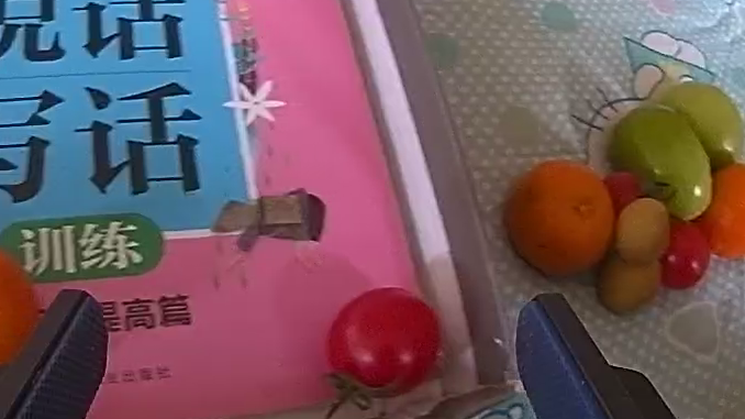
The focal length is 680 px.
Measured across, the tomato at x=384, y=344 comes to 3.2cm.
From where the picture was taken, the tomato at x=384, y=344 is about 17.6cm away.
